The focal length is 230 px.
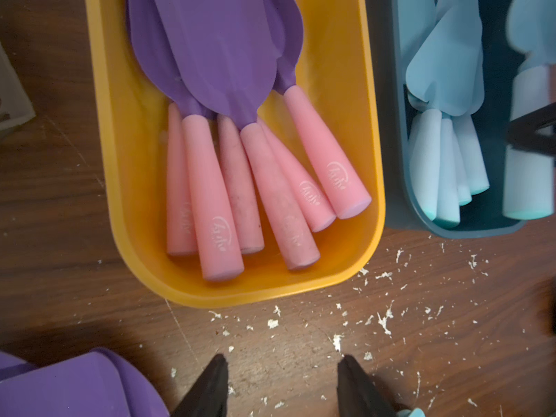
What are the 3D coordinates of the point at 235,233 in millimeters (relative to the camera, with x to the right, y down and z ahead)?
(-26, 15, 143)

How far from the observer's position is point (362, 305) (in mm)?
229

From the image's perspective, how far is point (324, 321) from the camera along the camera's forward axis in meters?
0.21

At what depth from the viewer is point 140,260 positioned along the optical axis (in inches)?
4.70

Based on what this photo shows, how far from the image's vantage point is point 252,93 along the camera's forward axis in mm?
173

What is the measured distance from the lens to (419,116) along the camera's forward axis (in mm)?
229

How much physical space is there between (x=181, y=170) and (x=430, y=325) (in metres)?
0.29

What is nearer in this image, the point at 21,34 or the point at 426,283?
the point at 21,34

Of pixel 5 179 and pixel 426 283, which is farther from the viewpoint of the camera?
pixel 426 283

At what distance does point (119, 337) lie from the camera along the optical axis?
166 millimetres

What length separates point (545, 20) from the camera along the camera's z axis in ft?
0.63

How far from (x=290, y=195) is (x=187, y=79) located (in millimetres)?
98

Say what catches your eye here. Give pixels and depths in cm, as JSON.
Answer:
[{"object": "yellow storage box", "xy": [108, 151], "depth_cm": 11.8}]

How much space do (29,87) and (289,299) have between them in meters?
0.24

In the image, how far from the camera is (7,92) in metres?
0.14

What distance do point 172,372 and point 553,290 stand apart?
1.652 ft

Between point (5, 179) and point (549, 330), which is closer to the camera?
point (5, 179)

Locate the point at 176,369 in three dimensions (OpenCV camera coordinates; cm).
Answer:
(-7.8, 11.5, 17.5)
